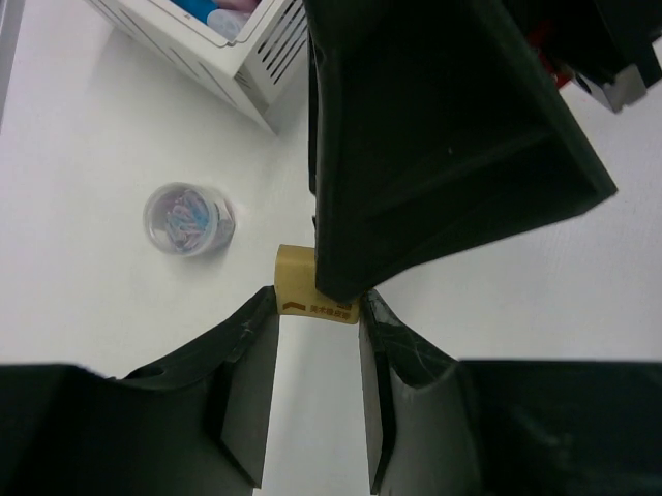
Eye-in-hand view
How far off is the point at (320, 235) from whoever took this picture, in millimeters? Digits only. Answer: 107
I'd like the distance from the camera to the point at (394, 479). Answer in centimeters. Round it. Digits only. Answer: 8
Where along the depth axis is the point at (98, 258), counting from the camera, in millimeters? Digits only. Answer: 375
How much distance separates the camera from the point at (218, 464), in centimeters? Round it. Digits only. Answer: 7
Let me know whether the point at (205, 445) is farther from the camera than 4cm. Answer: Yes
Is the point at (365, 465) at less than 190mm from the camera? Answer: No
